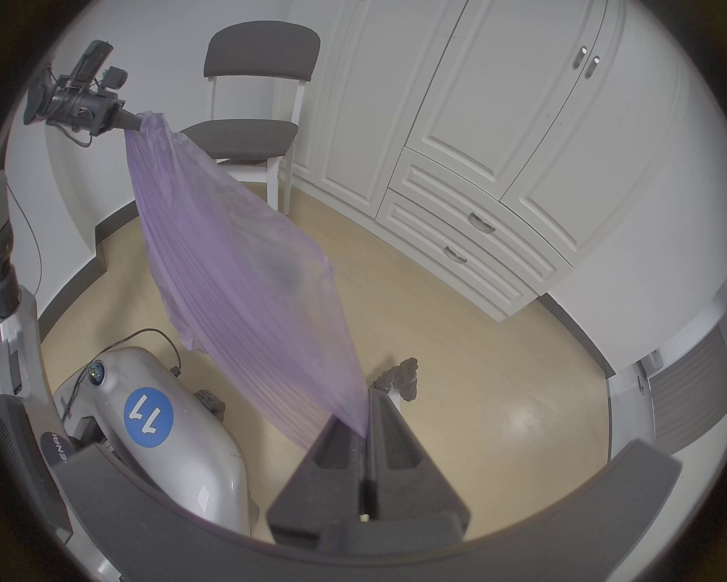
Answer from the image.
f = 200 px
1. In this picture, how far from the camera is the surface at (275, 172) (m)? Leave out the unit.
0.401
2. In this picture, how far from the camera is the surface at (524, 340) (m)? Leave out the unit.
0.859
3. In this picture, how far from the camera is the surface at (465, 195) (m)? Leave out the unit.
0.622
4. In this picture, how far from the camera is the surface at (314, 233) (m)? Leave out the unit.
0.864
